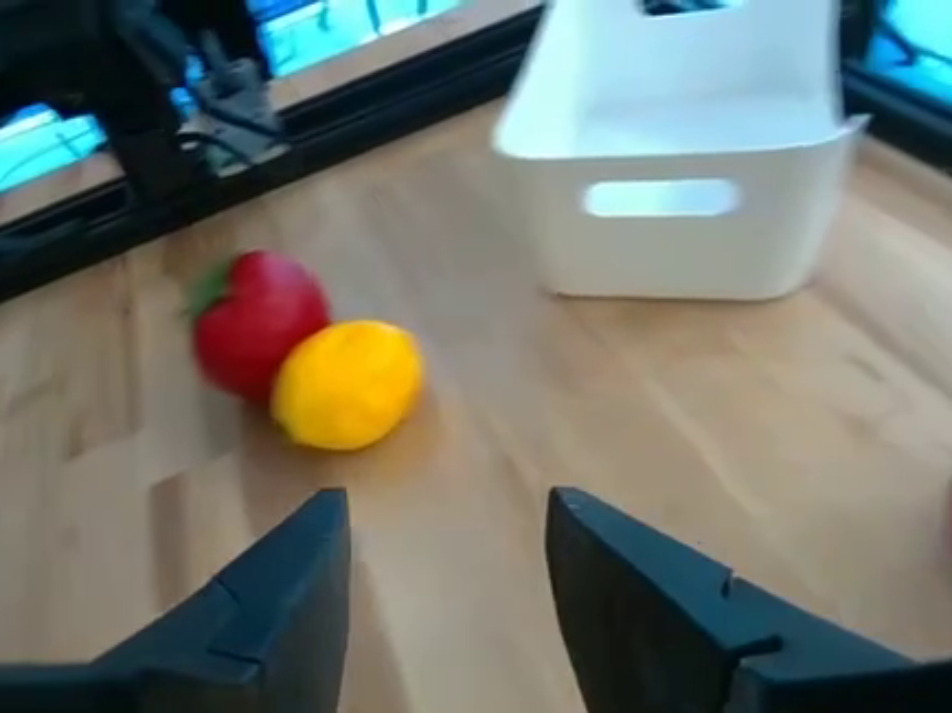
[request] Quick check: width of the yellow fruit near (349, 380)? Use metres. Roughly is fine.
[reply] Close to 0.06 metres.
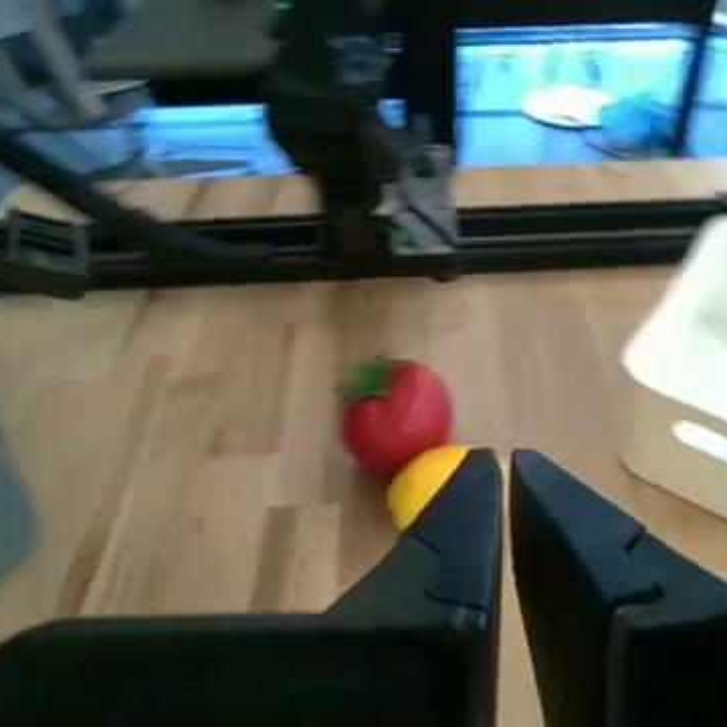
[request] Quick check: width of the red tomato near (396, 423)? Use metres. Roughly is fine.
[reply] Close to 0.06 metres.
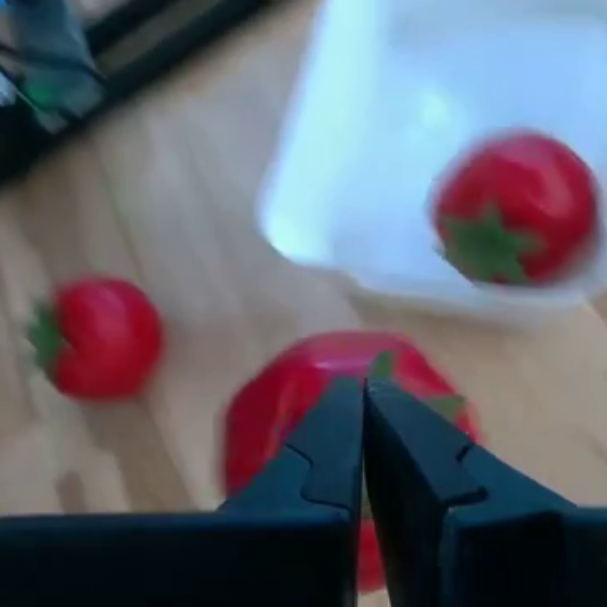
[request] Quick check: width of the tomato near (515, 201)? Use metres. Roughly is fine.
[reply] Close to 0.06 metres.
